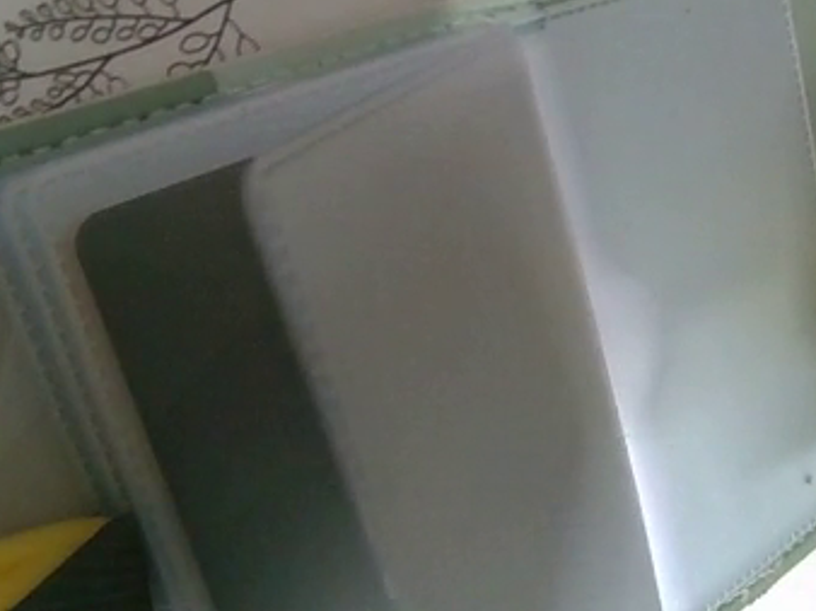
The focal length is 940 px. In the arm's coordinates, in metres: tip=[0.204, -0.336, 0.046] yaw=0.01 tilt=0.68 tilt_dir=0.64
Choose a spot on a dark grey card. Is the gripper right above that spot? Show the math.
Dark grey card: pixel (218, 457)
Spot straight below the gripper: (437, 520)
Error right in the picture ≈ -0.023 m
Error up in the picture ≈ 0.011 m
Picture right, in the arm's axes = (cos(yaw), sin(yaw)) = (cos(0.01), sin(0.01)) = (1.000, 0.010)
Picture up, in the arm's axes = (-sin(yaw), cos(yaw)) = (-0.010, 1.000)
Move = error right × picture right + error up × picture up = -0.023 × (1.000, 0.010) + 0.011 × (-0.010, 1.000) = (-0.023, 0.011) m
New position = tip + move = (0.204, -0.336) + (-0.023, 0.011) = (0.181, -0.325) m
Length of the move = √((-0.023)² + 0.011²) = 0.025 m
Lined up (within 0.02 m)? 0.025 ≥ 0.02, so no
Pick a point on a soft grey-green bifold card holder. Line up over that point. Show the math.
Soft grey-green bifold card holder: pixel (689, 240)
Spot straight below the gripper: (437, 520)
Error right in the picture ≈ 0.052 m
Error up in the picture ≈ 0.026 m
Picture right, in the arm's axes = (cos(yaw), sin(yaw)) = (cos(0.01), sin(0.01)) = (1.000, 0.010)
Picture up, in the arm's axes = (-sin(yaw), cos(yaw)) = (-0.010, 1.000)
Move = error right × picture right + error up × picture up = 0.052 × (1.000, 0.010) + 0.026 × (-0.010, 1.000) = (0.052, 0.027) m
New position = tip + move = (0.204, -0.336) + (0.052, 0.027) = (0.256, -0.309) m
Length of the move = √(0.052² + 0.027²) = 0.059 m
Lined up before moving (within 0.02 m)? 0.059 ≥ 0.02, so no
